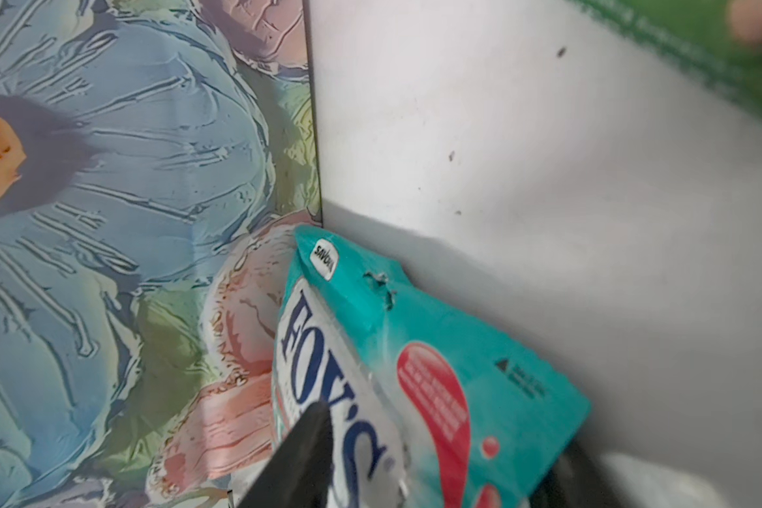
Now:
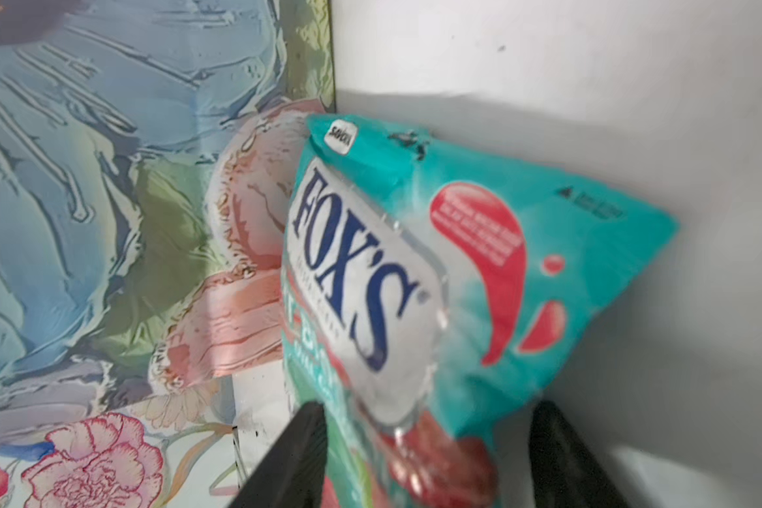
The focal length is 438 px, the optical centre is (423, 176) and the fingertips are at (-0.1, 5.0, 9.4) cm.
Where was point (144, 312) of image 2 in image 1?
[143, 429]
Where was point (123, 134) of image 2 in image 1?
[126, 272]
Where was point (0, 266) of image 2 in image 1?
[12, 406]
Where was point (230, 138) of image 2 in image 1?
[224, 261]
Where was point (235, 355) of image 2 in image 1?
[229, 457]
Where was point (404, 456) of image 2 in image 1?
out of view
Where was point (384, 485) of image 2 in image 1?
out of view
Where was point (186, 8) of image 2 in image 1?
[183, 151]
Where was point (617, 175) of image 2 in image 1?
[547, 344]
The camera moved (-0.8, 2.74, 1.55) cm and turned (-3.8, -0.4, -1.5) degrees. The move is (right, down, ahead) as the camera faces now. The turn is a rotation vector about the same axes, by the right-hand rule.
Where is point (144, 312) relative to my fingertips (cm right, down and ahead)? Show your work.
Same point in image 1: (143, 429)
Lens distortion: small, but non-square pixels can throw off triangulation
Estimated depth ≈ 13.4 cm
Right of the camera ≈ -8.5 cm
Down from the camera ≈ 3.9 cm
Offset = (right, down, depth) − fingertips = (-8.5, 3.9, 13.4) − (-0.1, 5.0, 9.4) = (-8.4, -1.1, 4.0) cm
Between the fingers? no
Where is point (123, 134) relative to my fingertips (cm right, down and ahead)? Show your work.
Same point in image 1: (126, 272)
Lens distortion: small, but non-square pixels can throw off triangulation
Estimated depth ≈ 12.2 cm
Right of the camera = (x − centre x) × depth ÷ focal length = (123 − 423) × 12.2 ÷ 438 = -8.4 cm
Down from the camera = (y − centre y) × depth ÷ focal length = (134 − 176) × 12.2 ÷ 438 = -1.2 cm
Offset = (right, down, depth) − fingertips = (-8.4, -1.2, 12.2) − (-0.1, 5.0, 9.4) = (-8.3, -6.2, 2.8) cm
Between the fingers? no
